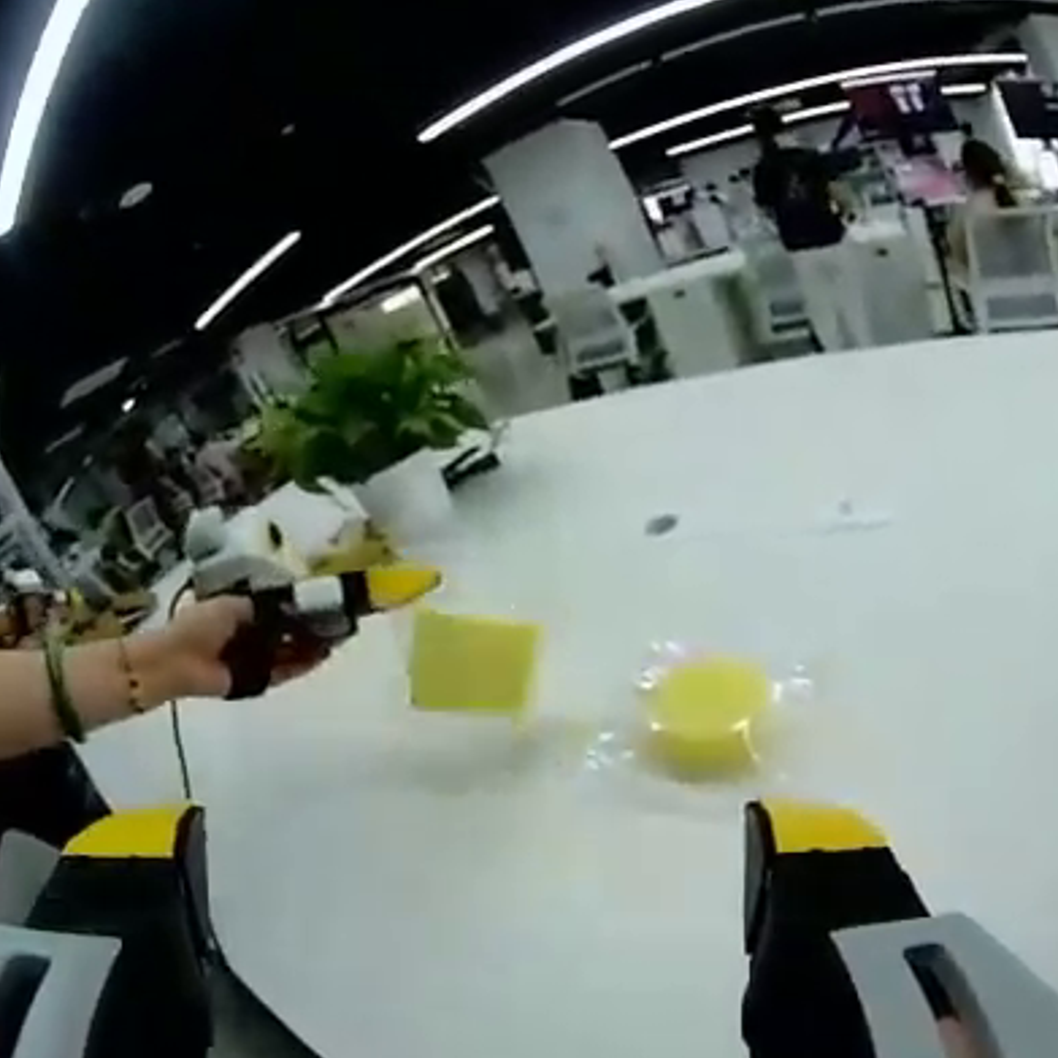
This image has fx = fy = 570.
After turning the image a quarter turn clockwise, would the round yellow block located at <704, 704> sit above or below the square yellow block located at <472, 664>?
below
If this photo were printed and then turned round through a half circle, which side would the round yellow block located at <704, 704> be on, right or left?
left
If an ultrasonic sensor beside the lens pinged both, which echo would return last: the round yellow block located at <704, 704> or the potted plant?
the potted plant
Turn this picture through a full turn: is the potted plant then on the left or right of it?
left
